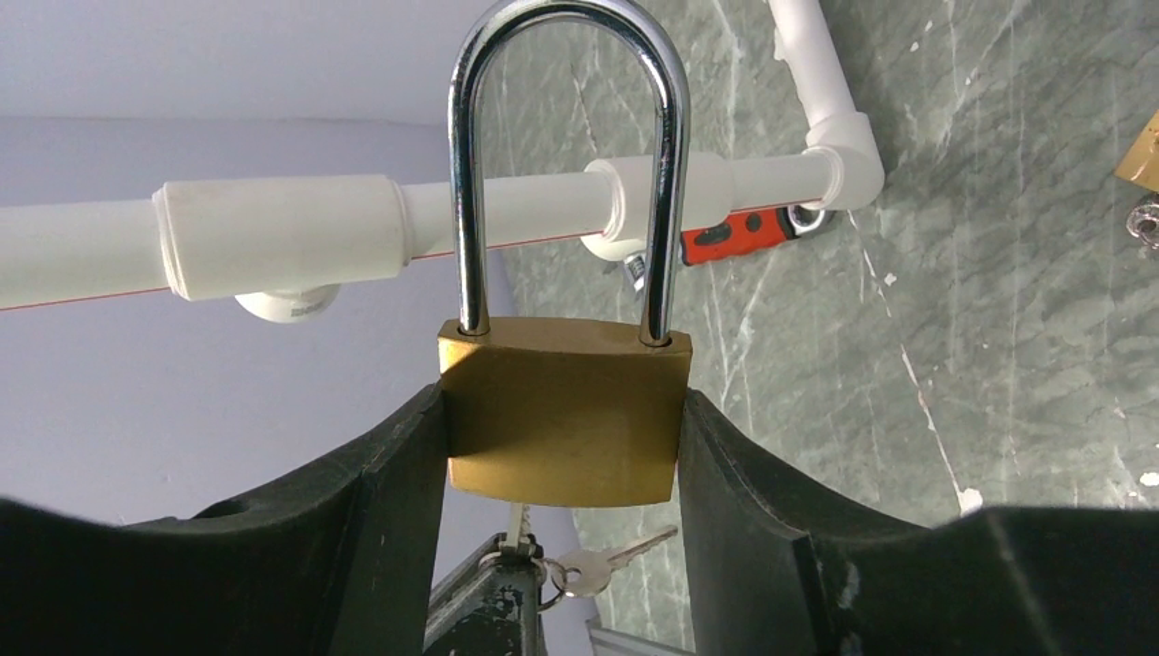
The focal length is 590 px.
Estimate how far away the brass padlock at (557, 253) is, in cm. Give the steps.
True size: about 4.5 cm
Edge pixels: (457, 253), (673, 253)
Apparent size = 673 - 457 = 216 px
Depth = focal length * true size / apparent size = 590 * 4.5 / 216 = 12.3 cm
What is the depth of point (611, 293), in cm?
58.7
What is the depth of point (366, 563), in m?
0.085
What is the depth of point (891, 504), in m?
0.355
